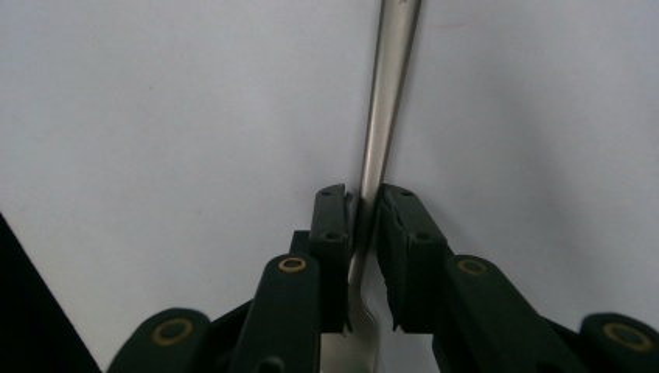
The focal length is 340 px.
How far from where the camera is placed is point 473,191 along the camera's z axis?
4.08 inches

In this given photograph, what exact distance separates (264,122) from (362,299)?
0.198ft

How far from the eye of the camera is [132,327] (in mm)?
112

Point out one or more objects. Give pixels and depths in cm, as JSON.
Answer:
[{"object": "fork", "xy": [384, 101], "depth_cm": 9.9}]

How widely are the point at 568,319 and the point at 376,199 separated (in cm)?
7.5

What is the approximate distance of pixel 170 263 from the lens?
11.0 centimetres

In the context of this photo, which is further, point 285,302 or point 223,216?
point 223,216

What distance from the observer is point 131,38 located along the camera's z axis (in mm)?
104

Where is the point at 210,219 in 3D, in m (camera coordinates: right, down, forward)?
(-0.038, 0.010, 0.108)

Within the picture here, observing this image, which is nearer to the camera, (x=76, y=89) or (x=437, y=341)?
(x=437, y=341)

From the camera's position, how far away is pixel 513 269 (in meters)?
0.10

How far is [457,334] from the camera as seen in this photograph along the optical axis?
0.209ft

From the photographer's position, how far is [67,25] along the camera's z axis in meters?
0.10

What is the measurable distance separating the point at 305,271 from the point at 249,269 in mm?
49

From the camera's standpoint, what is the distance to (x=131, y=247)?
0.11 meters

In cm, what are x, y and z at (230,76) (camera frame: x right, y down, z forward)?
(-3.0, -3.4, 10.3)
